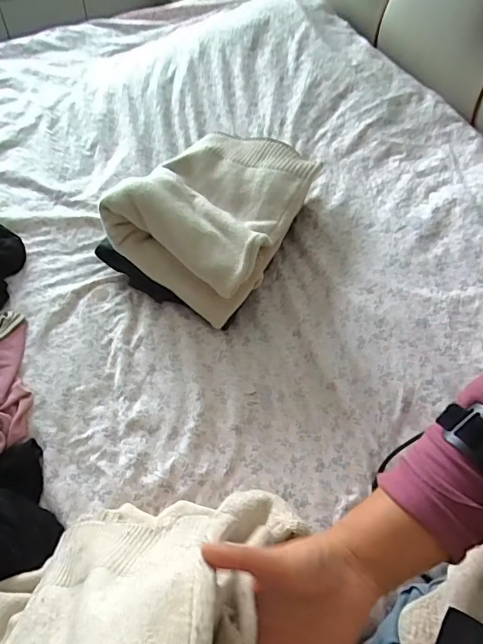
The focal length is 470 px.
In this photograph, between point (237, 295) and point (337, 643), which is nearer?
point (337, 643)

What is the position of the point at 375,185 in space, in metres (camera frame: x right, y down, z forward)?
(0.210, -0.215, 0.766)

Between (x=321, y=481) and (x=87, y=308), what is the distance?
401 mm

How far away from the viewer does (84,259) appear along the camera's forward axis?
745 mm

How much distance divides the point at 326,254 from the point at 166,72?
64.0cm

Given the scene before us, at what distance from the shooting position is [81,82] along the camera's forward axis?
113.4 centimetres

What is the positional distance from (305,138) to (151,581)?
76.7 centimetres

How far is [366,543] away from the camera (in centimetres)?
32.6

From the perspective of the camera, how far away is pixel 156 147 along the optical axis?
0.948 meters

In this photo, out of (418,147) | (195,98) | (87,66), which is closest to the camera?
(418,147)

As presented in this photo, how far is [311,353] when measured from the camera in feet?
2.048

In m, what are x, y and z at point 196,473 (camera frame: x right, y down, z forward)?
(-0.051, 0.171, 0.516)

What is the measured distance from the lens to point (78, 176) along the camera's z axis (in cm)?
89.6

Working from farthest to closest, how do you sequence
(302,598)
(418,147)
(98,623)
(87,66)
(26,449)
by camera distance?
1. (87,66)
2. (418,147)
3. (26,449)
4. (302,598)
5. (98,623)

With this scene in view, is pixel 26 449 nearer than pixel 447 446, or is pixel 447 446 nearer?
pixel 447 446

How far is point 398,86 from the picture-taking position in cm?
89.1

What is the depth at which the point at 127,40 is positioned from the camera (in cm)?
124.7

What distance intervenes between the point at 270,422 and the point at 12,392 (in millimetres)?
322

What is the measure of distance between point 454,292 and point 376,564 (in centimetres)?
38.2

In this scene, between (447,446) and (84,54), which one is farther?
(84,54)

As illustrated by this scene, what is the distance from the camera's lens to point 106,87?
3.545 feet

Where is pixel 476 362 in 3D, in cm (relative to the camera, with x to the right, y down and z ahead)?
(26.1, 4.6, 53.6)

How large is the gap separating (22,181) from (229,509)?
0.733m
